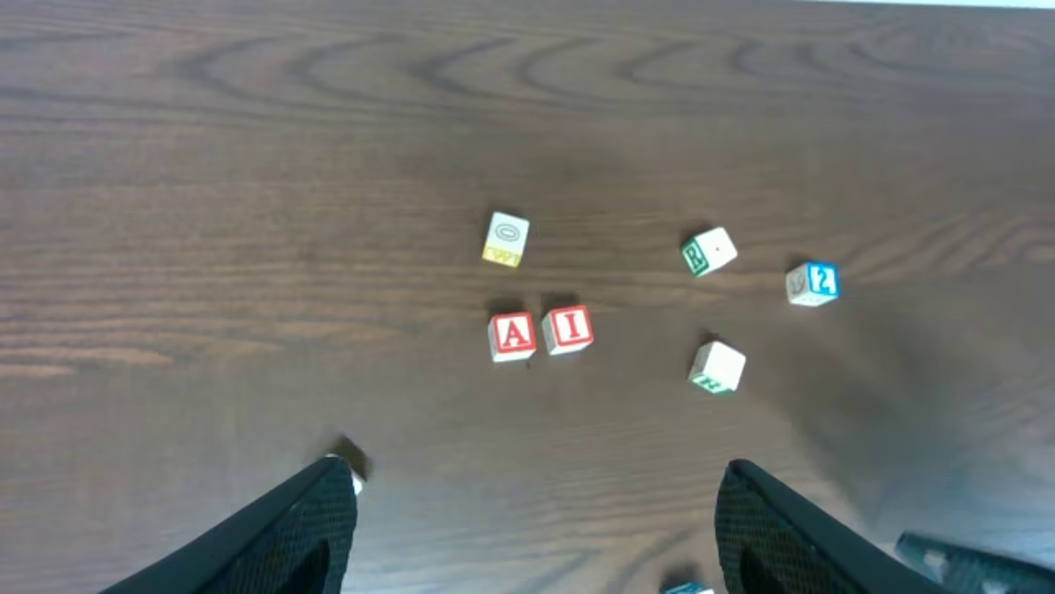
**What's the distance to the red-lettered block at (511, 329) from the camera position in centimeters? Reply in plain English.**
Approximately 40.2 cm.

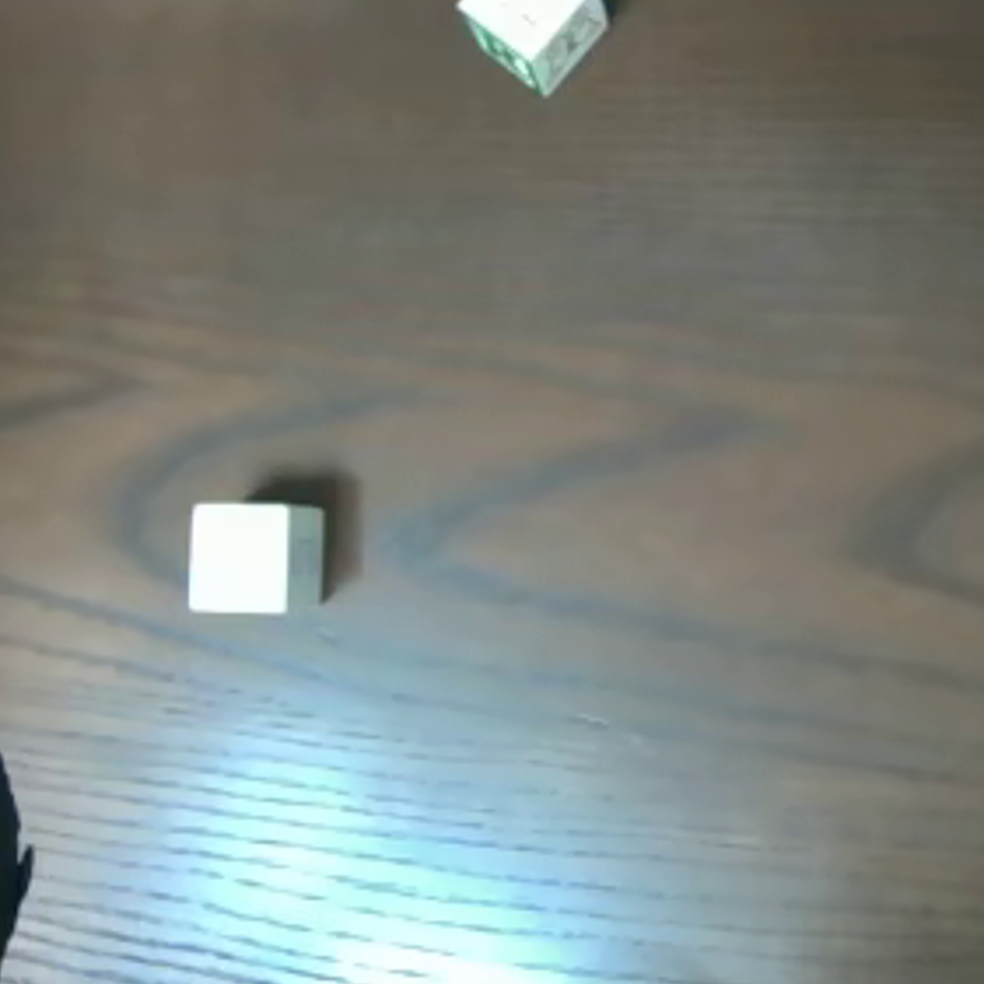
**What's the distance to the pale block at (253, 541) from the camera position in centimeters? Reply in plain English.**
Approximately 32.0 cm.

